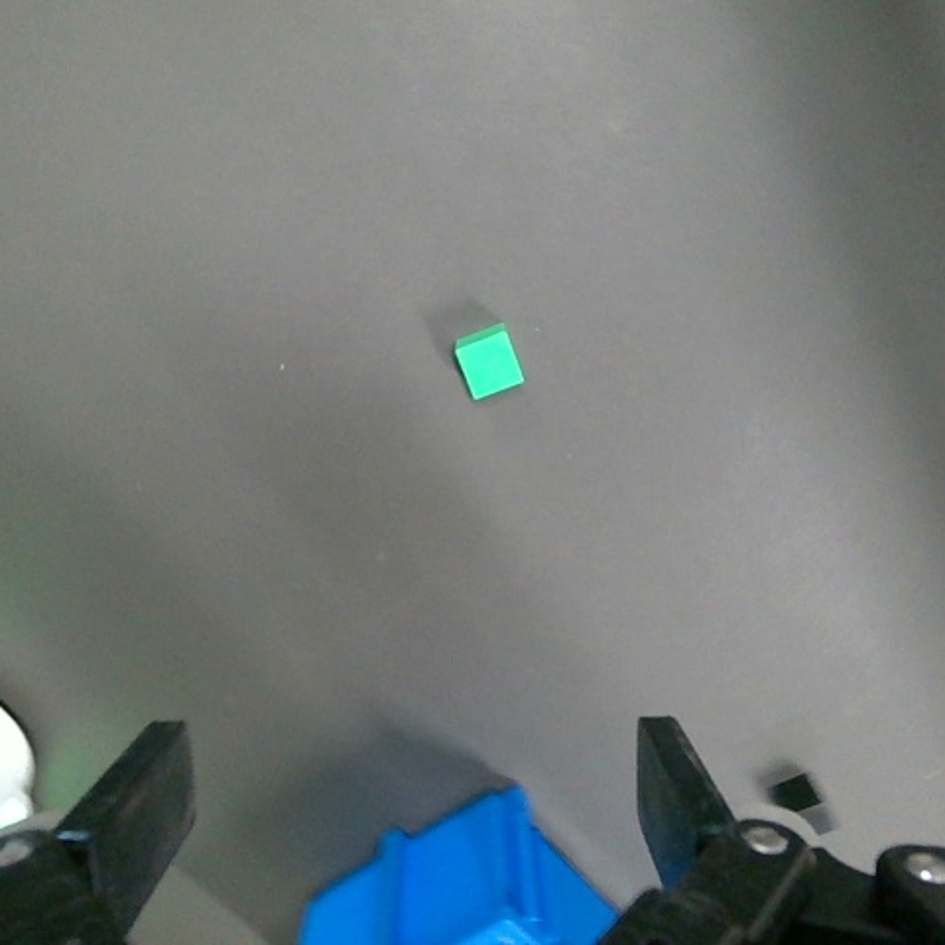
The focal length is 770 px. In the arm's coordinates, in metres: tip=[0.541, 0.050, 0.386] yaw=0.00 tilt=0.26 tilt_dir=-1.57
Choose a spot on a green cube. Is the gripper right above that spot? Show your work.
Green cube: at (487, 353)
Spot straight below the gripper: (447, 375)
Gap right in the image ≈ 0.028 m
Gap up in the image ≈ 0.017 m
Image right, in the arm's axes = (cos(yaw), sin(yaw)) = (cos(0.00), sin(0.00)) = (1.000, 0.000)
Image up, in the arm's axes = (-sin(yaw), cos(yaw)) = (0.000, 1.000)
Move = gap right × image right + gap up × image up = 0.028 × (1.000, 0.000) + 0.017 × (0.000, 1.000) = (0.028, 0.017) m
Target = tip + move = (0.541, 0.050) + (0.028, 0.017) = (0.569, 0.067) m
Distance to move = √(0.028² + 0.017²) = 0.033 m
Lined up (within 0.02 m)? 0.033 ≥ 0.02, so no
